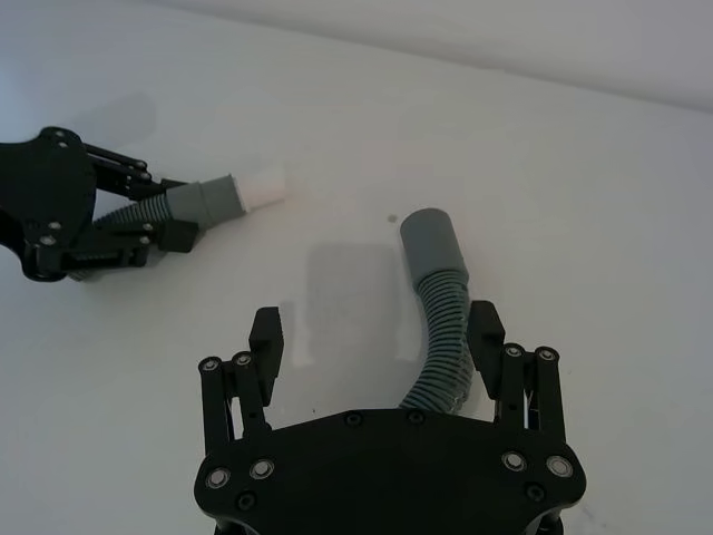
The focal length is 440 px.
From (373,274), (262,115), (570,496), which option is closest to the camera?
(570,496)

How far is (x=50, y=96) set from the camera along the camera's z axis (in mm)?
344

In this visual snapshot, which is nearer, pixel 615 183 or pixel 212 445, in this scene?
pixel 212 445

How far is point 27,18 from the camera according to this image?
1.351 feet

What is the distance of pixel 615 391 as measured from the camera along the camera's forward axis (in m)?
0.187

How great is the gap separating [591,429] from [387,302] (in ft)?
0.337

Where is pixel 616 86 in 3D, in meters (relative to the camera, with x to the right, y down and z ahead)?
(0.176, -0.123, 0.296)

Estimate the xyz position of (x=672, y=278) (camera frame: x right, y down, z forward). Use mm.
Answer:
(156, 6, 215)

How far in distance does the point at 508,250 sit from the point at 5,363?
262 millimetres

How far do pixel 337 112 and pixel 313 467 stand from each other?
251 millimetres

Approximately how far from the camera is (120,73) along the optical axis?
13.87 inches

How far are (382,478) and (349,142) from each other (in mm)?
223

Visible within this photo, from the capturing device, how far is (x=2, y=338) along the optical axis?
0.224 m

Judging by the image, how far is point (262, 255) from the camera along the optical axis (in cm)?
23.9

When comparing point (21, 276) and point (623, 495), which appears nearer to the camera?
point (623, 495)

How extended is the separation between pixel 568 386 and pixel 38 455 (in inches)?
9.32

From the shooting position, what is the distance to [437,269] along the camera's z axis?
18.6 cm

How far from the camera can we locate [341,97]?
1.013 ft

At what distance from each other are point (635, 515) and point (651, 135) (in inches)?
8.44

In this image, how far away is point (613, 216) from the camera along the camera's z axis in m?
0.235

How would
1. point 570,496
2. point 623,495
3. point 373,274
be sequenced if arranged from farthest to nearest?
point 373,274 → point 623,495 → point 570,496

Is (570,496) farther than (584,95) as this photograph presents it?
No

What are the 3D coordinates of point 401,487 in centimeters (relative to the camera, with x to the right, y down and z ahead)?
(1.0, 4.9, 9.7)
